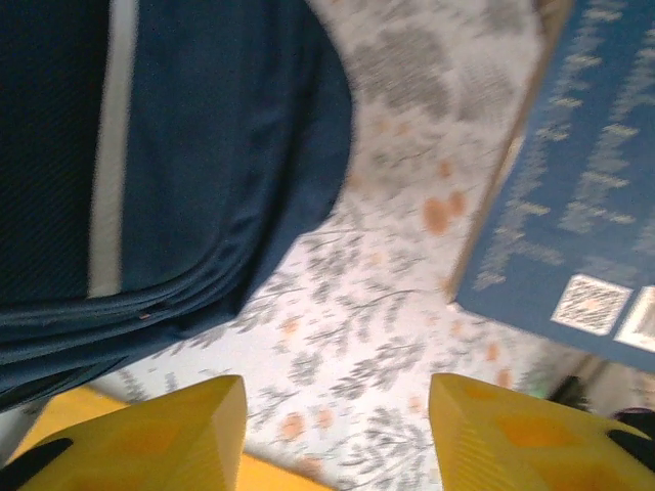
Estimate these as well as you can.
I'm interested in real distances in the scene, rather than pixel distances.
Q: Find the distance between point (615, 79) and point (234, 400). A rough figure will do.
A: 19cm
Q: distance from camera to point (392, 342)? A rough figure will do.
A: 34cm
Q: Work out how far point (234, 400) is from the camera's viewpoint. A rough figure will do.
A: 9cm
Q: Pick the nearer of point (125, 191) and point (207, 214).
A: point (125, 191)
